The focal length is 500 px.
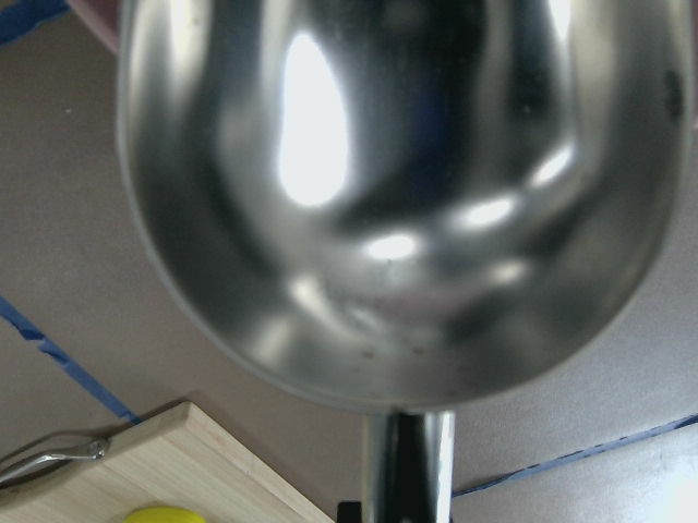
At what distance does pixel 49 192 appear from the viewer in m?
0.224

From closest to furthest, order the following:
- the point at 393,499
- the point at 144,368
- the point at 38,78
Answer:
the point at 393,499 → the point at 38,78 → the point at 144,368

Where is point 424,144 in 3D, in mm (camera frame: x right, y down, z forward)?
(21, -33, 143)

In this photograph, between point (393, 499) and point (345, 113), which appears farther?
point (345, 113)

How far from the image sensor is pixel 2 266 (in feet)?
0.801

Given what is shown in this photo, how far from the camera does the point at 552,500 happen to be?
41.1cm

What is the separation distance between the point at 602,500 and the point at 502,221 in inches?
15.03

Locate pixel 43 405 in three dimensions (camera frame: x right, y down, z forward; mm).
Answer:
(-184, 88, 301)

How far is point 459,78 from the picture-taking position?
0.461ft

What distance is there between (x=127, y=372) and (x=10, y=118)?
15.0 cm

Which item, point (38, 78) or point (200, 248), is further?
point (38, 78)

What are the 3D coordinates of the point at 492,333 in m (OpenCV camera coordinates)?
(0.036, 0.019, 0.129)

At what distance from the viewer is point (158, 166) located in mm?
120

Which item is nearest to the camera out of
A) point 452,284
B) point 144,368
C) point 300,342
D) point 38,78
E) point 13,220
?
point 300,342

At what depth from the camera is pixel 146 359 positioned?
0.286 meters

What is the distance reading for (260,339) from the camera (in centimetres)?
11.7

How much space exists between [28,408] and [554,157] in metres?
0.318

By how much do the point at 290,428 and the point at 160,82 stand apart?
0.260m

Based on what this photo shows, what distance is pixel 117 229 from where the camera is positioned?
0.237 meters

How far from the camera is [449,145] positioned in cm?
14.5

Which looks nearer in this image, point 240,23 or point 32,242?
point 240,23

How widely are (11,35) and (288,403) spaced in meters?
0.234

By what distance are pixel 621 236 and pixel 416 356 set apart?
0.203 feet
